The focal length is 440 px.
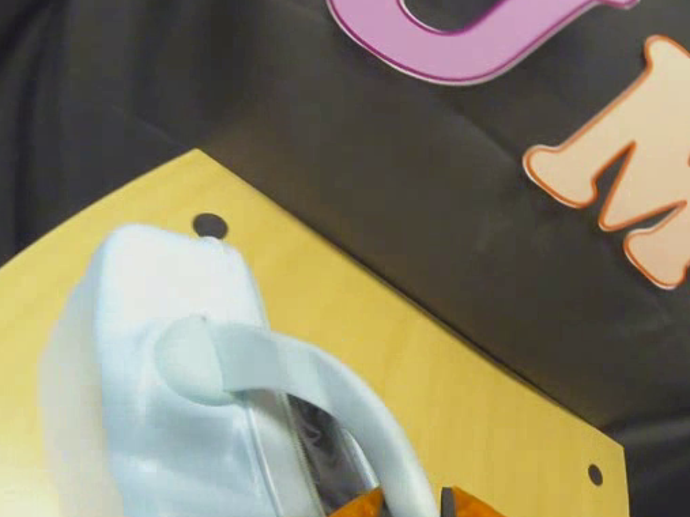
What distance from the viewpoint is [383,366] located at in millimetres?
682

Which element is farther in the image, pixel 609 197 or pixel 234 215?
pixel 234 215

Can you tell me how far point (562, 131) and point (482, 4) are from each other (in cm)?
21.4

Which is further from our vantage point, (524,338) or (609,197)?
(524,338)

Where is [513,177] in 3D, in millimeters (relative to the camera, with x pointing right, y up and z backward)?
(225, 132, -557)

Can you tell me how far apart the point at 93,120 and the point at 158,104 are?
0.582ft

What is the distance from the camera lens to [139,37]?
602 millimetres

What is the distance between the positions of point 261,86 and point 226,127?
10.9 cm

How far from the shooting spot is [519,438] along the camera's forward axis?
27.83 inches

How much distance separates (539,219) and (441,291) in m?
0.232

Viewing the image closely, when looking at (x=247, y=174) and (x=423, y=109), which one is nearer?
(x=423, y=109)

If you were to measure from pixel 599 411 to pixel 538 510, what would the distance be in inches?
11.81

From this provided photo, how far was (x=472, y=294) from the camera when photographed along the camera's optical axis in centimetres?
71.2

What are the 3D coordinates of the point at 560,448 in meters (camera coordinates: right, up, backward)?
(0.438, -0.444, -0.741)

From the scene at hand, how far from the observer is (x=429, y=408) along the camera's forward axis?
2.169 feet

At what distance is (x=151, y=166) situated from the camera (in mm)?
782

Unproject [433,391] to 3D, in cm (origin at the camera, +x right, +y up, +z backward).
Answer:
(14.7, -25.5, -69.5)

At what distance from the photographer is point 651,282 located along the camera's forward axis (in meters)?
0.555

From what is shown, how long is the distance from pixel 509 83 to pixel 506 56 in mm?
42

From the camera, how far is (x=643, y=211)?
1.649ft

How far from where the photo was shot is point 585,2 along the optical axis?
37.0 cm
